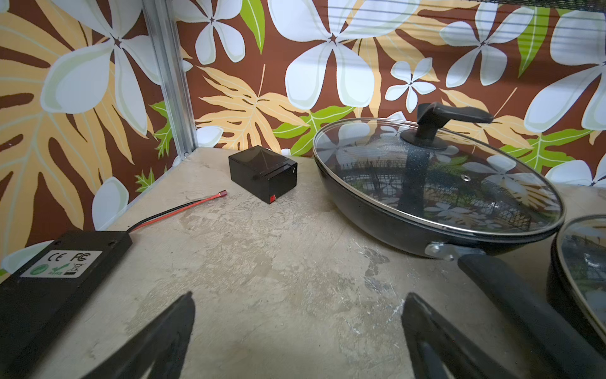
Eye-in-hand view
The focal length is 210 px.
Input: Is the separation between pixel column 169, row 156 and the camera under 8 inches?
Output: No.
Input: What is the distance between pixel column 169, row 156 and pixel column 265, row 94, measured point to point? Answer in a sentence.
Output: The Euclidean distance from pixel column 169, row 156 to pixel column 265, row 94 measures 10.1 inches.
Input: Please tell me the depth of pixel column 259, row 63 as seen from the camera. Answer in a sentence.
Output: Along the camera's viewing axis, pixel column 259, row 63 is 17.0 inches out.
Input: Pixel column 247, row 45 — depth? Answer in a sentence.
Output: The camera is separated from pixel column 247, row 45 by 16.5 inches.
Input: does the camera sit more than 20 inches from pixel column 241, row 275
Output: No.
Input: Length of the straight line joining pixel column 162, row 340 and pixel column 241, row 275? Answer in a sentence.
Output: distance from pixel column 162, row 340 to pixel column 241, row 275 is roughly 6.6 inches
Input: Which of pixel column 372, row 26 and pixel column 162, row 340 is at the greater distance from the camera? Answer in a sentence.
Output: Of pixel column 372, row 26 and pixel column 162, row 340, the one farther from the camera is pixel column 372, row 26.
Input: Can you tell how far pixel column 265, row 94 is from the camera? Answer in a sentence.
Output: The estimated depth of pixel column 265, row 94 from the camera is 18.3 inches.
